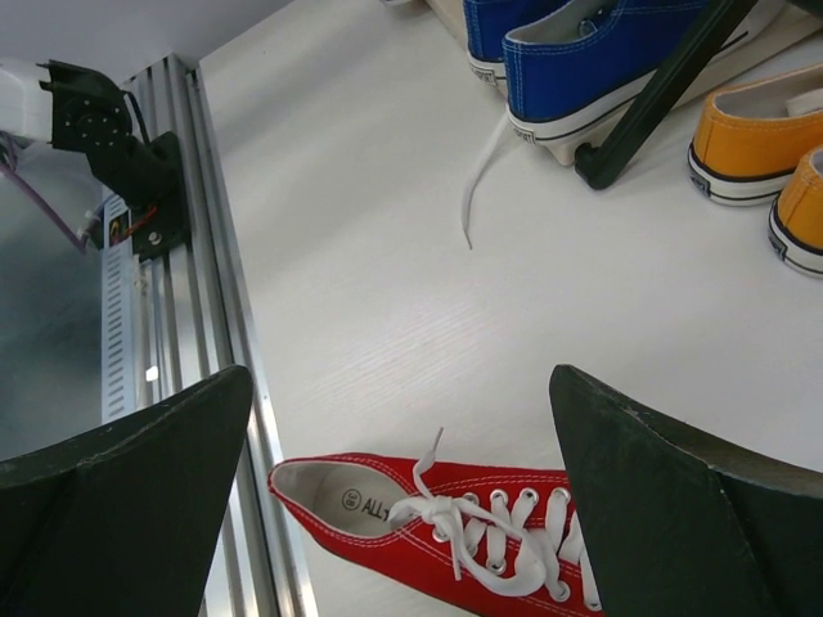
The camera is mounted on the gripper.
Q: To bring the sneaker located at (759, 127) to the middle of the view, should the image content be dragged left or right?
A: left
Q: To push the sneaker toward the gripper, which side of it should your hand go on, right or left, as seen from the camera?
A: right
